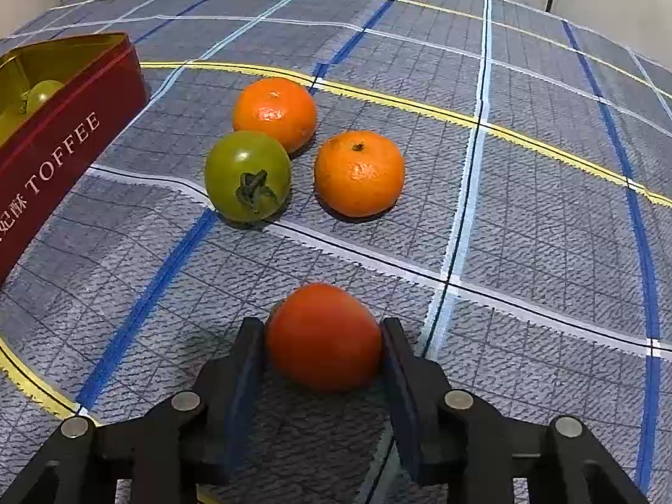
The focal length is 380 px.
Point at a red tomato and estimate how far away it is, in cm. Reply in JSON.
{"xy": [323, 337], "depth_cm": 10.0}
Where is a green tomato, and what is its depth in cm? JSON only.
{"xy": [248, 175], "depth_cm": 13.8}
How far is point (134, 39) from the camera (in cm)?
31.1
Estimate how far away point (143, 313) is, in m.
0.134
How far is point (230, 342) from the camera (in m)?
0.128
